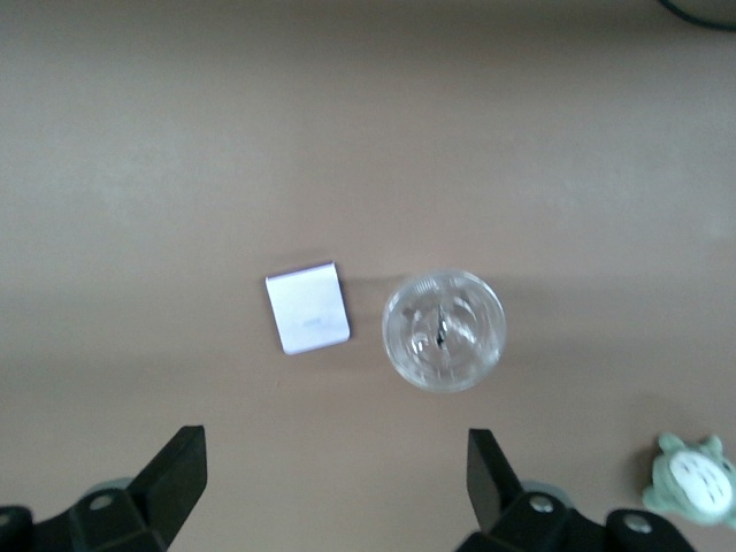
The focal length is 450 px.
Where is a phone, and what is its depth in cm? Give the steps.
Pixel: (307, 307)
Edges: (299, 270), (318, 348)
Size in pixels = √((318 − 299)² + (348 − 270)²) = 80 px
Real size ≈ 8.9 cm
Distance = focal length × real size / size in pixels = 450 × 8.9 / 80 = 50.1 cm
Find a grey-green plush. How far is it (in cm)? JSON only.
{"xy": [688, 478], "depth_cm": 48.4}
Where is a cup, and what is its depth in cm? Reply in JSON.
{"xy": [443, 330], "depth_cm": 35.8}
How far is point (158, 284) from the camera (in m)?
0.481
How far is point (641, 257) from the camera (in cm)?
50.7
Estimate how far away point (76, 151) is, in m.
0.458
